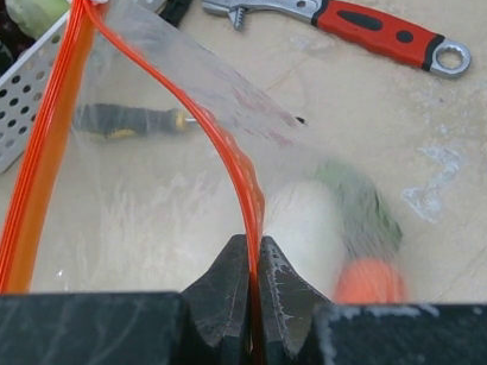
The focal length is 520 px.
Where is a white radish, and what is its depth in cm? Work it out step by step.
Position in the image: (302, 221)
Endpoints: (279, 190), (342, 265)
Span in the image = √((342 − 279)² + (265 − 190)²) = 98 px
True span ≈ 6.7 cm
Distance = focal length × true span / span in the image = 520 × 6.7 / 98 = 35.6 cm
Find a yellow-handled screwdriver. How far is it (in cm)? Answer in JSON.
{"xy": [109, 120], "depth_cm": 44.0}
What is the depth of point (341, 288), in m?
0.304
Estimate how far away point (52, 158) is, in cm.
16.0
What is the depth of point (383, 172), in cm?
39.1
